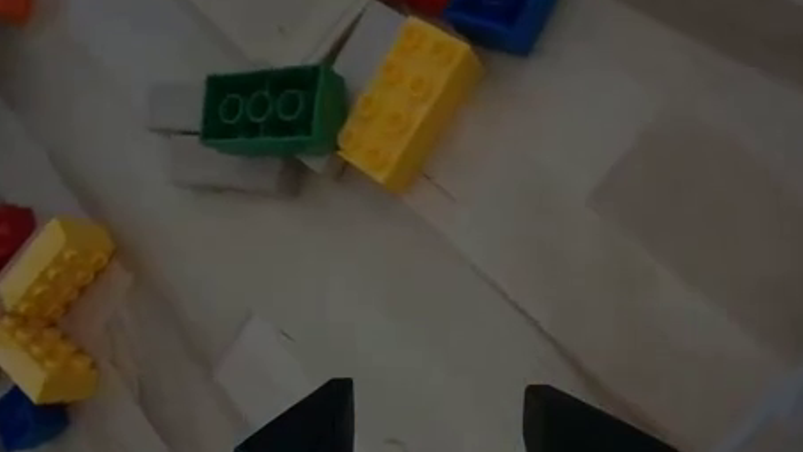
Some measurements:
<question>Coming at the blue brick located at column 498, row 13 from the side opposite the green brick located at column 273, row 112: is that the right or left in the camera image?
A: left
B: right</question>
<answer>B</answer>
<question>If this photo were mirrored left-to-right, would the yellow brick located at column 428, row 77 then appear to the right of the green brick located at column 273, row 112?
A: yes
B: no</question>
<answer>B</answer>
